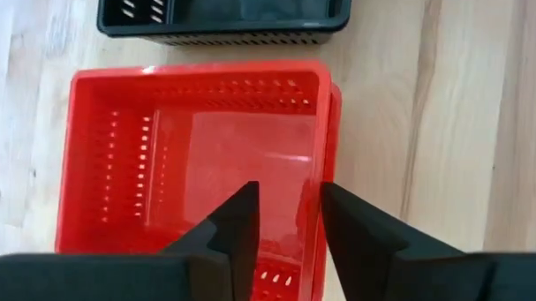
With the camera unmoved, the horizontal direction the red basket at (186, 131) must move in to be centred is right.
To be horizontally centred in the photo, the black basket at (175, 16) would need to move right.
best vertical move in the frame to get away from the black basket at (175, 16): down
